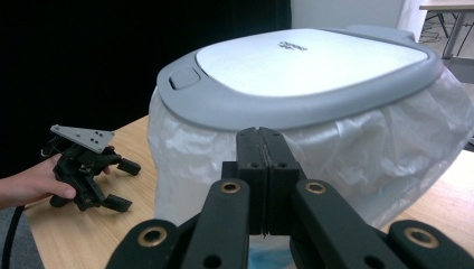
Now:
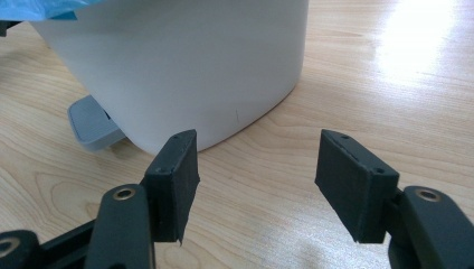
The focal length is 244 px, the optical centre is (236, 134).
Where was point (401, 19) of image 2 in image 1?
[453, 212]
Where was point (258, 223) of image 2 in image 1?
out of view
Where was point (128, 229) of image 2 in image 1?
on the gripper
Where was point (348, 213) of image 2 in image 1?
on the gripper
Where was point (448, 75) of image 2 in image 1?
out of view
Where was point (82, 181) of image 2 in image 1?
out of view
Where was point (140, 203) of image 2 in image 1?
on the gripper
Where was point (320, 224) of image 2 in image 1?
out of view
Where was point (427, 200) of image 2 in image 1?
on the gripper
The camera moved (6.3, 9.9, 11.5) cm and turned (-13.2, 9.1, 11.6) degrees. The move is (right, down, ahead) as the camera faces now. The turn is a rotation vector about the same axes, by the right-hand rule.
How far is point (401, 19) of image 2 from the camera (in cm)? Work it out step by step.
Same point in image 1: (453, 212)
Lens distortion: small
Without the rotation = (453, 212) rotated by (13.2, -9.1, -11.6) degrees = (392, 113)
Disparity in y = 113 − 19 = 94 px
Pixels from centre = 113 − 134 = -21 px
Depth = (focal length × move down − pixels from centre × move ahead) ÷ disparity = (244 × 9.9 − (-21) × 11.5) ÷ 94 = (2415.6 − (-241.5)) ÷ 94 = 2657.1 ÷ 94 = 28.3 cm
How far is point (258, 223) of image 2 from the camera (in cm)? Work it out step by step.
Same point in image 1: out of view, so can't triangulate
Estimated depth ≈ 15.1 cm
